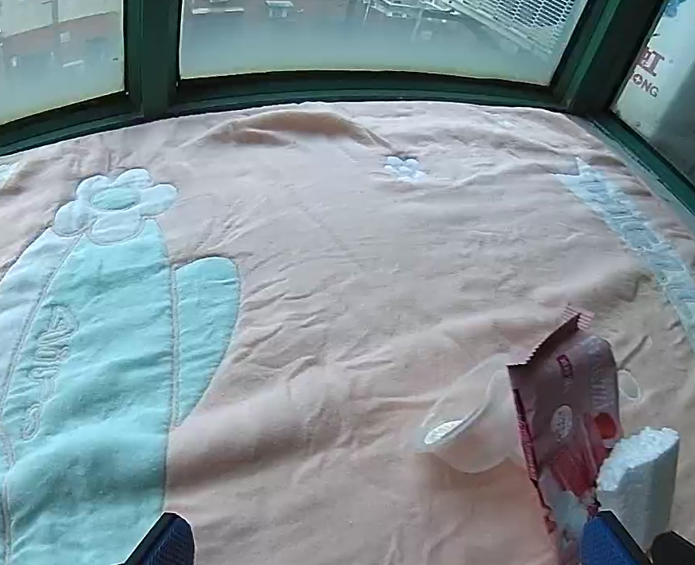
1. What's the depth to point [229, 211]? [cm] Answer in a sentence.
The camera is 37.3 cm from point [229, 211].
2. am i right that point [560, 531] is further from camera than point [218, 7]
No.
3. Looking at this photo, would you say point [435, 255] is nearer to the camera than point [292, 490]?
No.
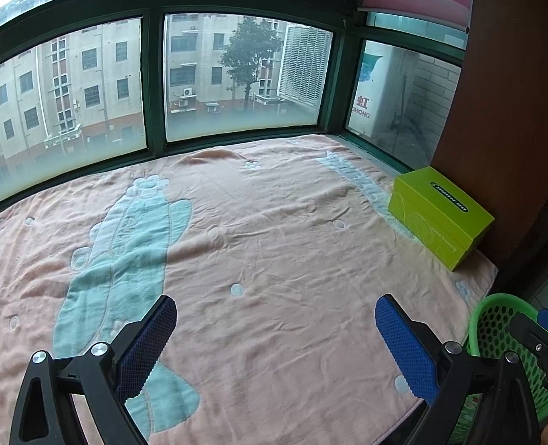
4. What's the depth to point [218, 192]? [cm] Answer in a sentence.
The camera is 50.7 cm from point [218, 192].
5. am i right that point [376, 271] is further from camera than point [274, 353]
Yes.
6. Looking at this photo, would you say point [274, 278] is nearer to the camera than point [288, 355]?
No.
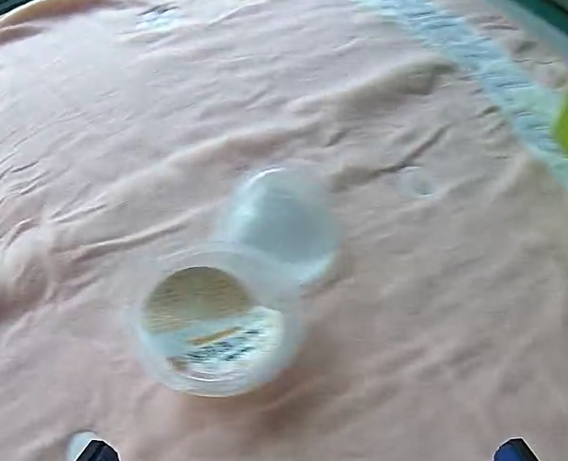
7. What's the depth to point [96, 259]? [cm] Answer in a sentence.
The camera is 24.5 cm from point [96, 259].
8. am i right that point [387, 455] is further from camera than point [62, 130]
No.
9. Looking at this photo, would you say point [175, 360] is nearer to the camera than point [514, 138]?
Yes.
